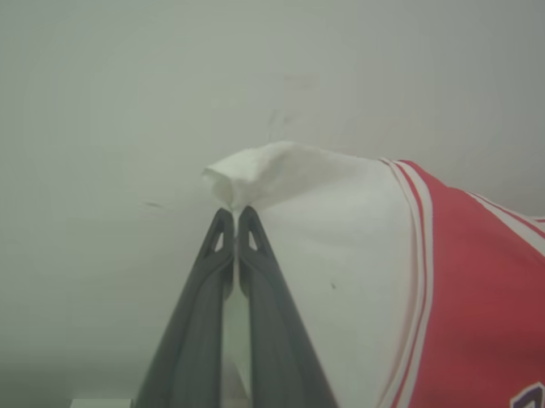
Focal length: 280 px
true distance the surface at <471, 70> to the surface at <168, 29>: 245 millimeters
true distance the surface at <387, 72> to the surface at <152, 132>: 201 millimeters
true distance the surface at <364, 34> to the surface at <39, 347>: 485 millimeters
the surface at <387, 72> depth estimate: 227 millimeters
